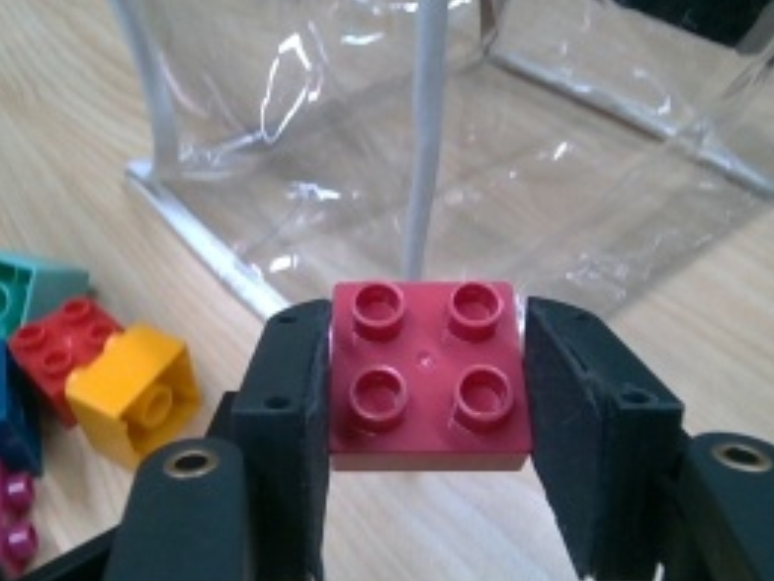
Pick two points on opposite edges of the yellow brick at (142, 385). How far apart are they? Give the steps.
Real size ≈ 3.7 cm
Endpoints: (85, 432), (187, 350)
Size in pixels = √((187 - 85)² + (432 - 350)²) = 131 px
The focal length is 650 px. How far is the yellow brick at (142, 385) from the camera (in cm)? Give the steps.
Distance from the camera = focal length · real size / size in pixels = 650 · 3.7 / 131 = 18.4 cm
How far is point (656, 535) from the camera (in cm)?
7.2
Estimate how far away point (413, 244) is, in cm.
16.8
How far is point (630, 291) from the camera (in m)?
0.265
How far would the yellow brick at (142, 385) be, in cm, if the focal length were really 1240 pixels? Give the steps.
Distance from the camera = focal length · real size / size in pixels = 1240 · 3.7 / 131 = 35.0 cm
